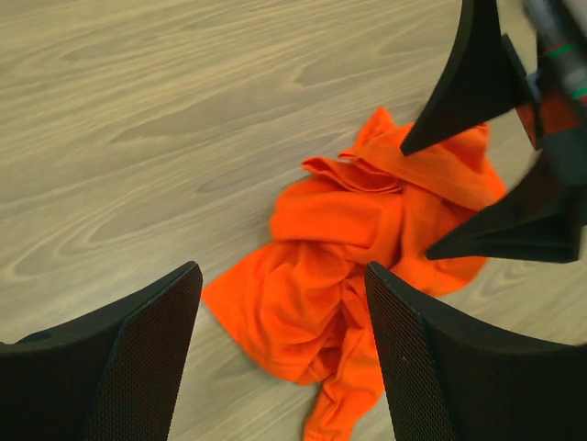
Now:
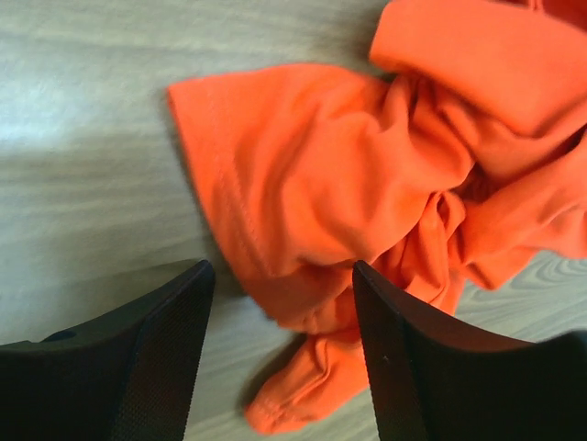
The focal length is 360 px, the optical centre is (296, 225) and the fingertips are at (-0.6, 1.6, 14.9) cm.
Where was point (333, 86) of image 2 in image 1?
[267, 257]
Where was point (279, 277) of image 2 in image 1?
[276, 359]
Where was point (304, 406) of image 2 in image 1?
[330, 427]
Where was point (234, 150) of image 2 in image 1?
[236, 306]
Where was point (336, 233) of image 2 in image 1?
[294, 325]
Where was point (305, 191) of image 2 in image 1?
[270, 311]
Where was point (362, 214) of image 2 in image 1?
[299, 312]
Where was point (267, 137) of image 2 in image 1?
[247, 293]
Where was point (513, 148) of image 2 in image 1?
[361, 252]
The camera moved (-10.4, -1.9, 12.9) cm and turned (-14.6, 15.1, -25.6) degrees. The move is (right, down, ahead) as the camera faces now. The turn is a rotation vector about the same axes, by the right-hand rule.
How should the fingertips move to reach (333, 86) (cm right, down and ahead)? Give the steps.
Same point in image 1: (267, 257)
Lens distortion: small
Without the rotation = (267, 257) rotated by (14.6, -15.1, 25.6) degrees = (178, 127)
Parallax in x = 178 − 333 = -155 px
Pixels from centre = 178 − 296 = -118 px
Depth = (focal length × move right − pixels from centre × move ahead) ÷ parallax = (360 × (-10.4) − (-118) × 12.9) ÷ (-155) = (-3744 − (-1522.2)) ÷ (-155) = -2221.8 ÷ (-155) = 14.3 cm
Right of the camera = (x − centre x) × depth ÷ focal length = (333 − 296) × 14.3 ÷ 360 = 1.5 cm
Down from the camera = (y − centre y) × depth ÷ focal length = (86 − 225) × 14.3 ÷ 360 = -5.5 cm
From the fingertips = (right, down, depth) − fingertips = (1.5, -5.5, 14.3) − (-0.6, 1.6, 14.9) = (2.1, -7.1, -0.6) cm
Between the fingers? no
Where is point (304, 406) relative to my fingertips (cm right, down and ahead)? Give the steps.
Same point in image 1: (330, 427)
Lens distortion: small
Without the rotation = (330, 427) rotated by (14.6, -15.1, 25.6) degrees = (172, 302)
Parallax in x = 172 − 304 = -132 px
Pixels from centre = 172 − 296 = -124 px
Depth = (focal length × move right − pixels from centre × move ahead) ÷ parallax = (360 × (-10.4) − (-124) × 12.9) ÷ (-132) = (-3744 − (-1599.6)) ÷ (-132) = -2144.4 ÷ (-132) = 16.2 cm
Right of the camera = (x − centre x) × depth ÷ focal length = (304 − 296) × 16.2 ÷ 360 = 0.4 cm
Down from the camera = (y − centre y) × depth ÷ focal length = (406 − 225) × 16.2 ÷ 360 = 8.1 cm
From the fingertips = (right, down, depth) − fingertips = (0.4, 8.1, 16.2) − (-0.6, 1.6, 14.9) = (1.0, 6.5, 1.3) cm
Between the fingers? no
